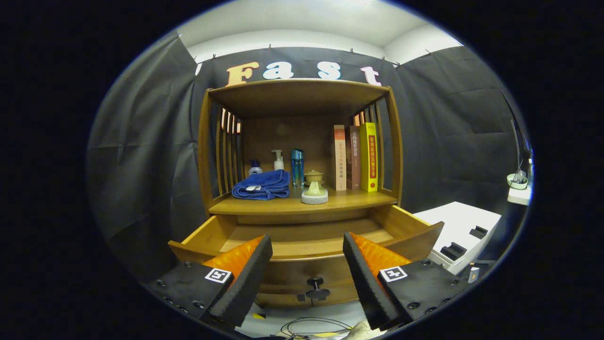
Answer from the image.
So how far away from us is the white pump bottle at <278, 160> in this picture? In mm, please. 664
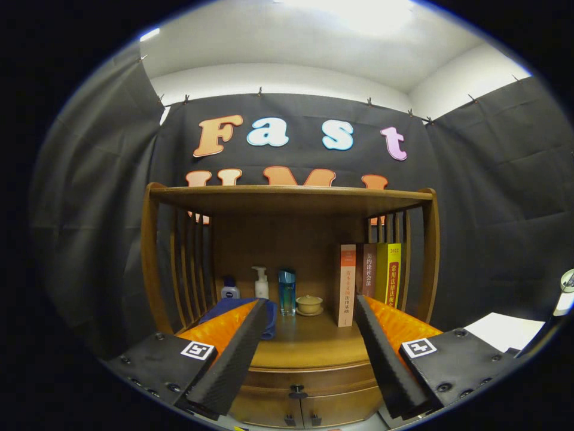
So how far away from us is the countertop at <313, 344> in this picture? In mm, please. 362
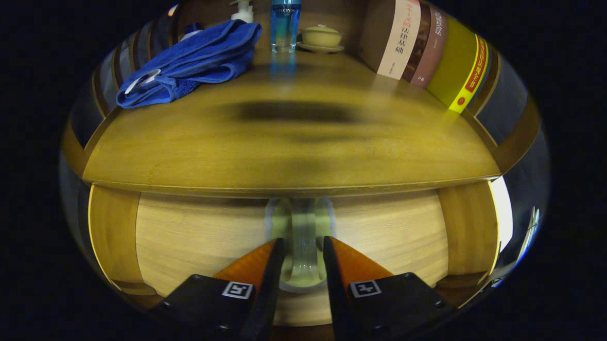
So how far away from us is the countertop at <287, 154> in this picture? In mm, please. 86
